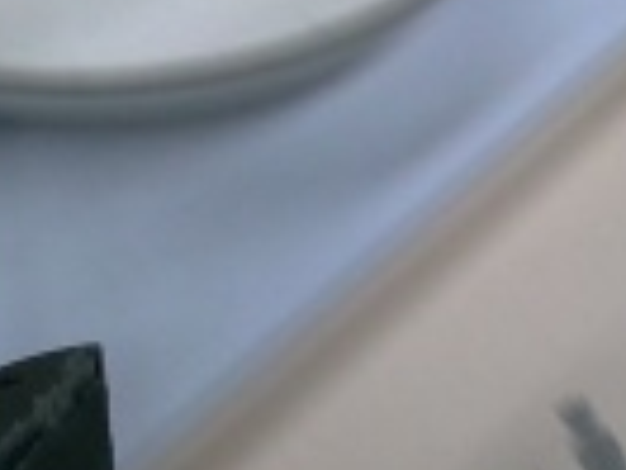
1. Let me know the depth of point (391,301). Report lengths in metres.
0.185m
2. Tell me how far it is between point (334,26) and point (391,301). Report lengths in metres.
0.053m
3. Say the depth of point (524,73). Report lengths in metres.
0.223m
4. Which is the closer of the two, point (45,382) or point (334,415)?
point (45,382)
5. distance from point (45,382) to point (334,415) (metres)?
0.093m
6. Measured from the camera, is point (139,258) farther than point (391,45)? (Y/N)
N
7. How far off is point (334,26) from whoever took this picture (metres)?
0.196m
